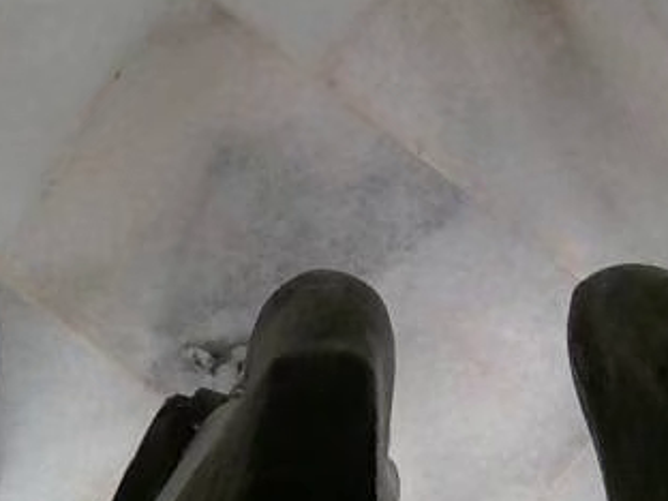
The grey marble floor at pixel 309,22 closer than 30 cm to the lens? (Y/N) N
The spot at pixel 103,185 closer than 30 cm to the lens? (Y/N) N
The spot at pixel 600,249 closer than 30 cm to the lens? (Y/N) N
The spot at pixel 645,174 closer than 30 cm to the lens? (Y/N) N
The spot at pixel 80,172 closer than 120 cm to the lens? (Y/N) Y
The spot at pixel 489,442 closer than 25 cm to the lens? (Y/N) N
